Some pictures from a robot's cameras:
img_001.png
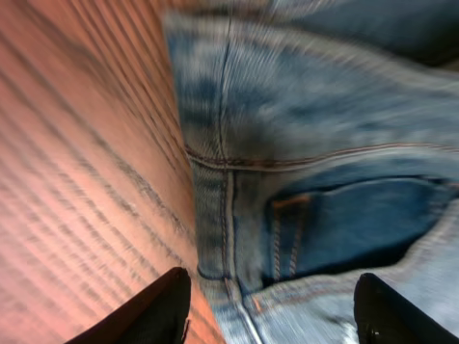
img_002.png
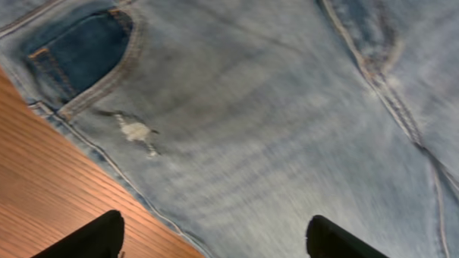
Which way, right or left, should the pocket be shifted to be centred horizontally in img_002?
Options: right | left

right

